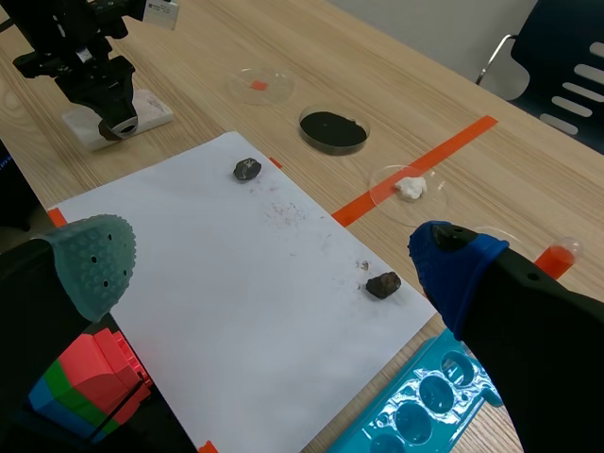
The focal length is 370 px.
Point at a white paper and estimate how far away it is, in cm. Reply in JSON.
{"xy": [246, 313], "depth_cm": 29.3}
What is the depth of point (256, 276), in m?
0.315
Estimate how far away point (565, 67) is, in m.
0.950
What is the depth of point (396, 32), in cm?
114.7
